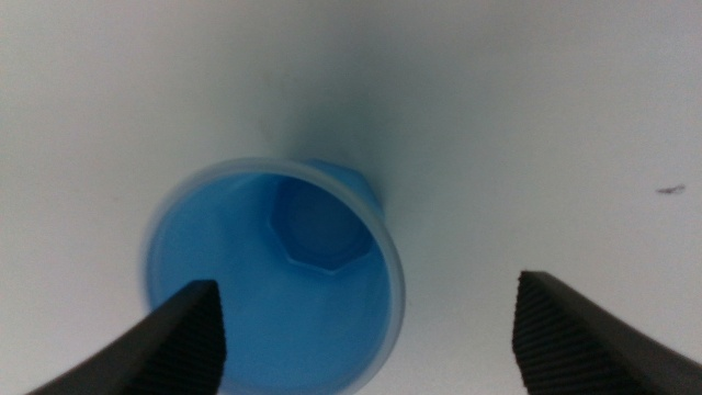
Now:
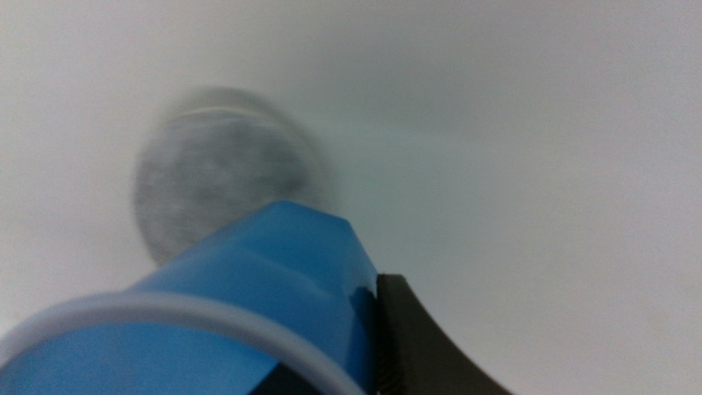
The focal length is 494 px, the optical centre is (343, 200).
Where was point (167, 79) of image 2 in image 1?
out of view
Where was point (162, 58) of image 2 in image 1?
out of view
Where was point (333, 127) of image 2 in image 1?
out of view
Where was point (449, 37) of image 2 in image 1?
out of view
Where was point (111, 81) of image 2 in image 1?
out of view
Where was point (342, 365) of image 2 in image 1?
on the gripper
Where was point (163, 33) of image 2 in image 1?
out of view
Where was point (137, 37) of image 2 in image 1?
out of view
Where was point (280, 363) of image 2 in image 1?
on the gripper
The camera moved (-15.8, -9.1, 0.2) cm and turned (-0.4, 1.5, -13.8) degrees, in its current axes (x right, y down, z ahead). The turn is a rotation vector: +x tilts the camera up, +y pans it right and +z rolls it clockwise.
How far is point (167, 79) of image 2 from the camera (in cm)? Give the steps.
Same point in image 1: out of view, so can't triangulate
Depth: about 19.3 cm
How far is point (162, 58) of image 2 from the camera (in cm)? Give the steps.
Same point in image 1: out of view, so can't triangulate
Depth: about 19.2 cm
